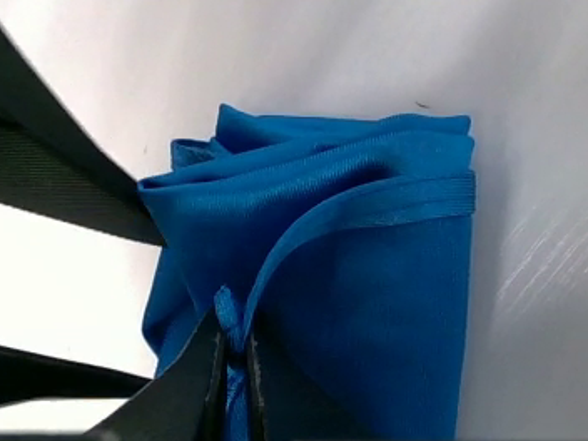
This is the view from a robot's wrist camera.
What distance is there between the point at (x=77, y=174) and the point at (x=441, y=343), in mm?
79 millimeters

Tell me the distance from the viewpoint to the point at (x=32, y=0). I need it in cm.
27.5 centimeters

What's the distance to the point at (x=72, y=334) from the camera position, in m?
0.231 meters

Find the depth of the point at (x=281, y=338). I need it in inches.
5.4 inches

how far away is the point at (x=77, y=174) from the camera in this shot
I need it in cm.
12.8 centimeters

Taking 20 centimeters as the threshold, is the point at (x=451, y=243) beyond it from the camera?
No

